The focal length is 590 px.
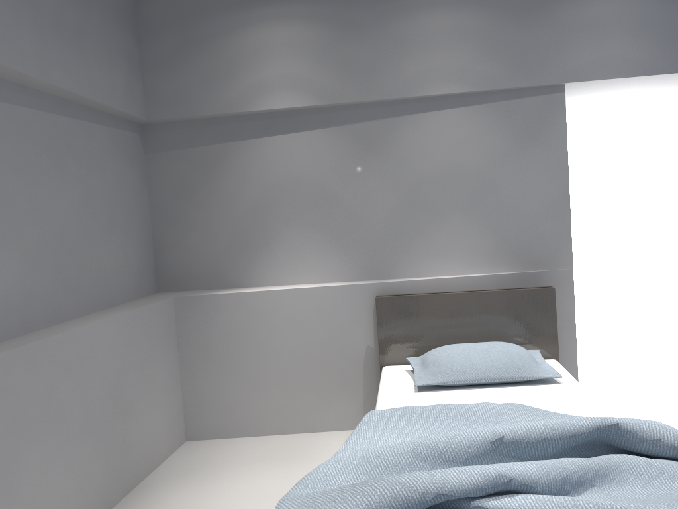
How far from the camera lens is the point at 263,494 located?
284 cm

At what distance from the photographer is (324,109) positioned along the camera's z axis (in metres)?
3.66

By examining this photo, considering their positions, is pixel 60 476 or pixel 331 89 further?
pixel 331 89

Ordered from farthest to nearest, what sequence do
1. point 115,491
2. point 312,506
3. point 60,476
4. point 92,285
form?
point 92,285 > point 115,491 > point 60,476 > point 312,506

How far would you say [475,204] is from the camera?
11.8 feet

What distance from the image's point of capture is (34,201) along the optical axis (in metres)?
2.66

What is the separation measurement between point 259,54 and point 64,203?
1.48m

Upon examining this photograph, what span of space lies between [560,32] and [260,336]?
2527 mm

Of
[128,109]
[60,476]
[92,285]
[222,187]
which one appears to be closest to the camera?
[60,476]

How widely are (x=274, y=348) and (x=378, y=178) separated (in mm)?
1225

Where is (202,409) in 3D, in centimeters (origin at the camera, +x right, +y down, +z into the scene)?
(-84, 95, 361)

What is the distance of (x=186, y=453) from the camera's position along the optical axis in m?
3.43

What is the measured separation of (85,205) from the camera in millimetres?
3072

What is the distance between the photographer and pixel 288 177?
12.2 feet

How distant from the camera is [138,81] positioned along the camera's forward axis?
3.59 metres

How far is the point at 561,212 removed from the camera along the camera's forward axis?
3.53 m

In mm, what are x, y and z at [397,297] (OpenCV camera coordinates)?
(346, 252, 3468)

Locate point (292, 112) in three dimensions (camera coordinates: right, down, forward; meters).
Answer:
(-0.29, -0.89, 3.68)

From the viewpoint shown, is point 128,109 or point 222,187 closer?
point 128,109

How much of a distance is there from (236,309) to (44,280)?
1160 mm

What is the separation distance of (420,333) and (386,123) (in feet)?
4.25

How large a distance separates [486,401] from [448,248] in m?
1.19

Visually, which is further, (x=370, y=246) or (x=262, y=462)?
(x=370, y=246)
